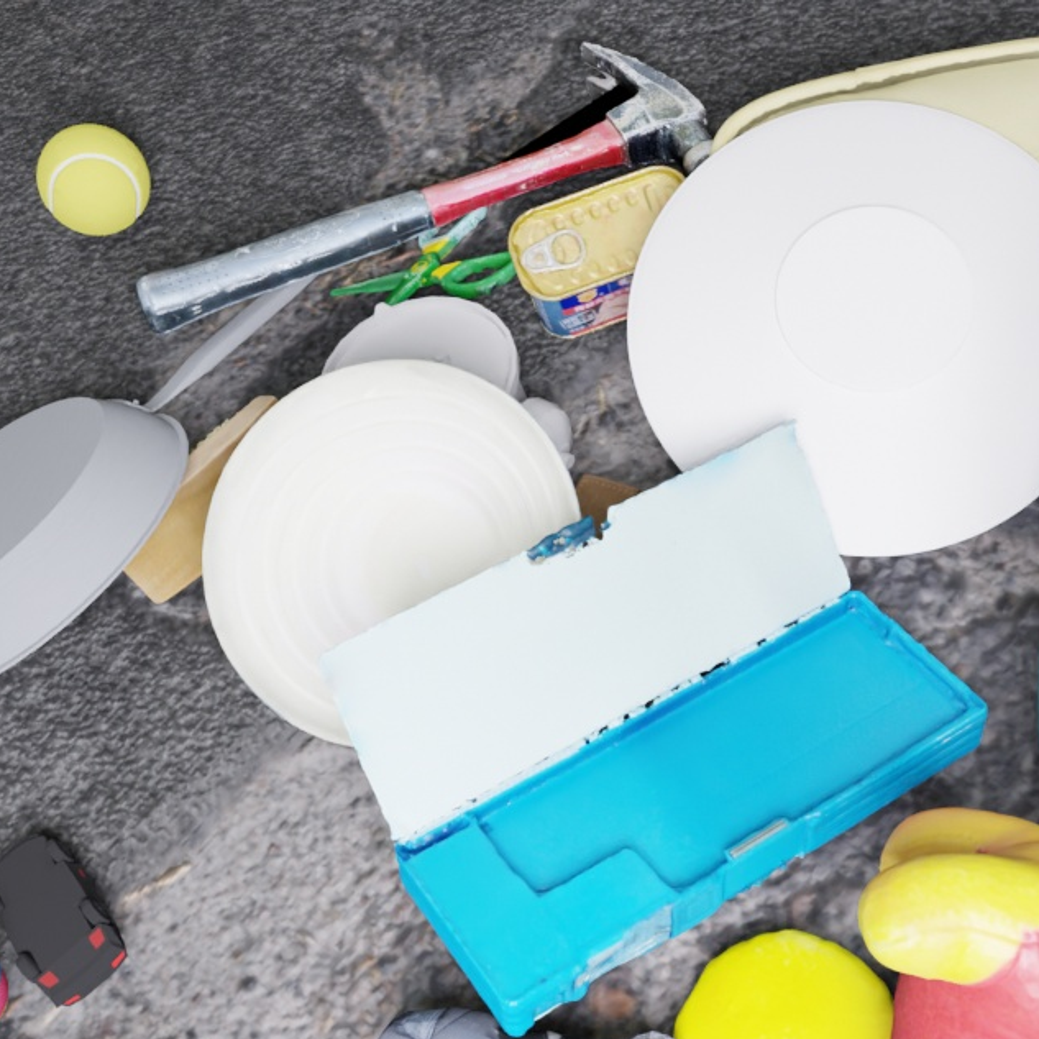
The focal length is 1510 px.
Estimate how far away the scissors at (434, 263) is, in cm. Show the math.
Edge pixels: (332, 290), (483, 220)
Physical span parallel to the image plane ≈ 9.4 cm
Span in pixels = √((483 - 332)² + (290 - 220)²) = 166 px
Distance = focal length · physical span / span in pixels = 1510 · 9.4 / 166 = 85.5 cm
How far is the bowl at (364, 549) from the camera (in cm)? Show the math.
Edge pixels: (230, 664), (506, 391)
Physical span parallel to the image plane ≈ 18.0 cm
Span in pixels = √((506 - 230)² + (664 - 391)²) = 388 px
Distance = focal length · physical span / span in pixels = 1510 · 18.0 / 388 = 70.1 cm
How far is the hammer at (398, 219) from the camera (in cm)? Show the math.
Edge pixels: (135, 284), (693, 95)
Physical span parallel to the image plane ≈ 32.8 cm
Span in pixels = √((693 - 135)² + (284 - 95)²) = 589 px
Distance = focal length · physical span / span in pixels = 1510 · 32.8 / 589 = 84.1 cm
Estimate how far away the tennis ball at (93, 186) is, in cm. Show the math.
Edge pixels: (35, 179), (151, 179)
Physical span parallel to the image plane ≈ 7.0 cm
Span in pixels = 151 - 35 = 116 px
Distance = focal length · physical span / span in pixels = 1510 · 7.0 / 116 = 91.1 cm
